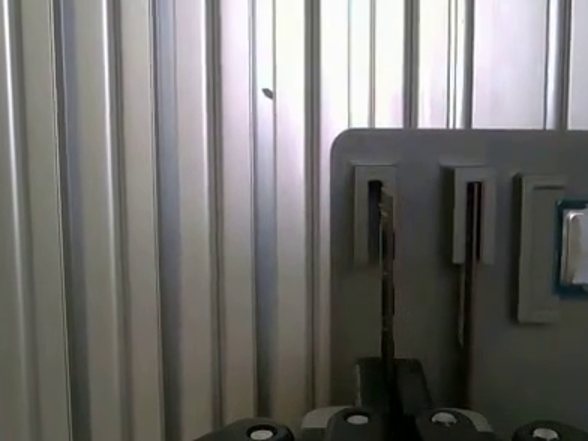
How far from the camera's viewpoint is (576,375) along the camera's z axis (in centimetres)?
23.1

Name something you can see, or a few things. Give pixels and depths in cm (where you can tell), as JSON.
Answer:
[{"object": "grey fixture", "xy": [585, 375], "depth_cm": 23.1}, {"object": "ribbed metal table", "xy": [135, 224], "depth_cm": 24.8}, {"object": "ram", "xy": [384, 275]}]

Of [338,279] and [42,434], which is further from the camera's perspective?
[42,434]

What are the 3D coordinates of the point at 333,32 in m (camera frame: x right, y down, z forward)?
(0.016, -0.075, 0.234)

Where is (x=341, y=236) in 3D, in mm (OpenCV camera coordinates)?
(19, 6, 232)

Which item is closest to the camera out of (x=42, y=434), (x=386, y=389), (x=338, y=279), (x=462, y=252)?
(x=386, y=389)

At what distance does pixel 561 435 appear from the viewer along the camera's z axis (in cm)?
10.3

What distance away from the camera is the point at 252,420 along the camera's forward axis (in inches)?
4.40

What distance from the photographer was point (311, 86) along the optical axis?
236mm

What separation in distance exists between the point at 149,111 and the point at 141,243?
0.054 meters

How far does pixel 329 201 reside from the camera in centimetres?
23.7

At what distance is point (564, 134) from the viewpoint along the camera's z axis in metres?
0.222

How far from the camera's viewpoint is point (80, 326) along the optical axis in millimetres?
255

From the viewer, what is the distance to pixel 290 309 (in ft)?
0.809

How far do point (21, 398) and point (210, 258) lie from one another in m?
0.101

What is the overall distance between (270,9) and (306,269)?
10.5 cm

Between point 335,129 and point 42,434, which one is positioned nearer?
point 335,129

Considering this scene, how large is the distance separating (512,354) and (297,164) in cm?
11.6
